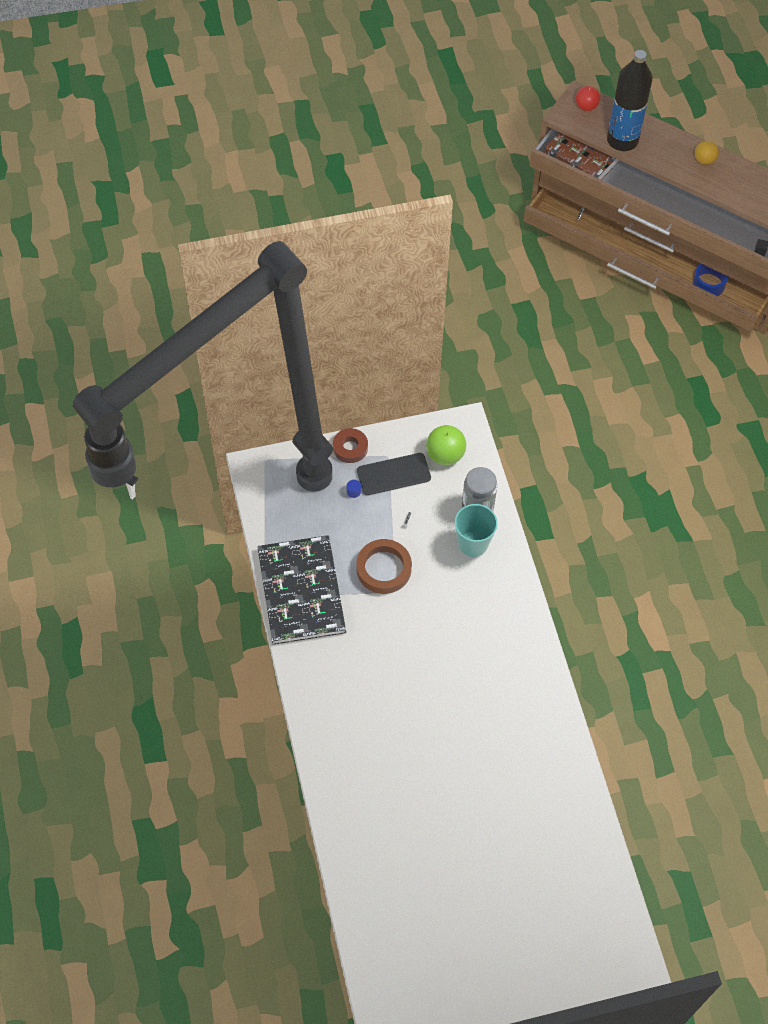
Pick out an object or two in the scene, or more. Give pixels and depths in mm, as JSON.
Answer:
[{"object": "book", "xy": [301, 589], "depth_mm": 2941}]

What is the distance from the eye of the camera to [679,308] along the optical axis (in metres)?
4.44

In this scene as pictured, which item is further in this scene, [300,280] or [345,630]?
[345,630]

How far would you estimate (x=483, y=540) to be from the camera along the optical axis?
291.6 centimetres

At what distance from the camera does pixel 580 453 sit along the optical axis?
419.3 centimetres

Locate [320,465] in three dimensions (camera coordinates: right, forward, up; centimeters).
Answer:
(-12.5, 301.2, 9.1)

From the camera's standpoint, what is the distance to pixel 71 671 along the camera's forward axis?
3.87 meters

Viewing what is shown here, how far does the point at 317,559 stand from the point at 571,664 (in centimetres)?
113.6

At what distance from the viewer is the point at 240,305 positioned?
7.975 feet

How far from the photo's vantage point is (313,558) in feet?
9.76

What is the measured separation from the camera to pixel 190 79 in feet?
15.93

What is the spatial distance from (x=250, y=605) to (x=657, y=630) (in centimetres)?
105.1

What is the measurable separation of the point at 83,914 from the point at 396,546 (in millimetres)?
1277

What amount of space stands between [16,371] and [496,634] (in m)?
1.97

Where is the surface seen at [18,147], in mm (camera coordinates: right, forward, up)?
(-1125, 4712, 1122)

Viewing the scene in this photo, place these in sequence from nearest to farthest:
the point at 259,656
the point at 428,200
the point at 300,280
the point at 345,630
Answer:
the point at 300,280 < the point at 345,630 < the point at 428,200 < the point at 259,656

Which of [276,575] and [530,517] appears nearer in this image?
[276,575]

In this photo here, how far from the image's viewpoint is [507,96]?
4834 millimetres
